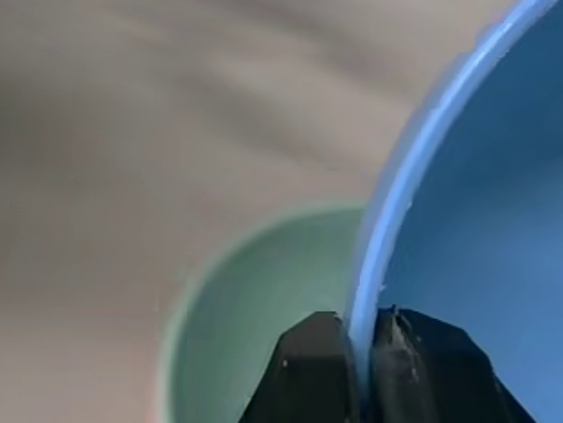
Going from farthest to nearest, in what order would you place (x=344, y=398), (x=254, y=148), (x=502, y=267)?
(x=254, y=148), (x=502, y=267), (x=344, y=398)

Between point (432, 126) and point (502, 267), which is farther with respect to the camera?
point (502, 267)

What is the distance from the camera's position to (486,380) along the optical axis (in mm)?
72

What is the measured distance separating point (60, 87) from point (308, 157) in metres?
0.12

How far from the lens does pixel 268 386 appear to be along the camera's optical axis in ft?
0.24

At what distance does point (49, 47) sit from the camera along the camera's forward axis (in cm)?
34.4

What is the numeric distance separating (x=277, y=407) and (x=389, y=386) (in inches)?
0.53

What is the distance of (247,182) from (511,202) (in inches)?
8.15

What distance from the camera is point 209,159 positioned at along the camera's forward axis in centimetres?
32.3

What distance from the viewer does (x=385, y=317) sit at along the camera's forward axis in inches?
3.38

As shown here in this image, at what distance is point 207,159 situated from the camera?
32.2 cm

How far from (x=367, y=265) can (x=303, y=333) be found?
11mm

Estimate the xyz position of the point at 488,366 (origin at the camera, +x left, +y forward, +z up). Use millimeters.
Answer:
(-22, 73, -16)

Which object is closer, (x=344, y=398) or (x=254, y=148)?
(x=344, y=398)

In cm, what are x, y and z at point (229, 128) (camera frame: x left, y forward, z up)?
(2.5, 33.9, 3.9)

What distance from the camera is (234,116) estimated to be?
34.6cm

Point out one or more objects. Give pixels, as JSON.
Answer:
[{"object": "green bowl", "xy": [247, 342]}]

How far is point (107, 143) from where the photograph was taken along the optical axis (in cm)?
31.4
